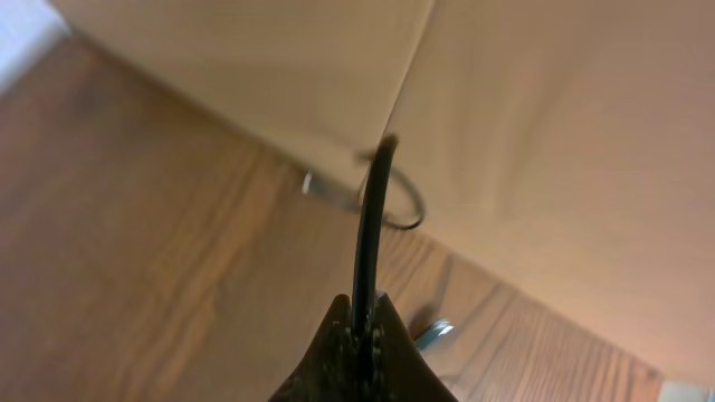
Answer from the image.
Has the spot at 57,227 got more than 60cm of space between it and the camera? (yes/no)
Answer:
no
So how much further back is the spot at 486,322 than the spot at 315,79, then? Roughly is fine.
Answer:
13cm
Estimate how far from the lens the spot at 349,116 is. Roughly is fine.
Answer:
27cm
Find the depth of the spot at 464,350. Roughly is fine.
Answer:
37cm
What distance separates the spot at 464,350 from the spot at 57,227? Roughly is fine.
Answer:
44cm
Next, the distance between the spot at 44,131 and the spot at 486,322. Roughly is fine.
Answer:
52cm
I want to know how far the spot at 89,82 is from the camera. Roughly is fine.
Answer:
41cm
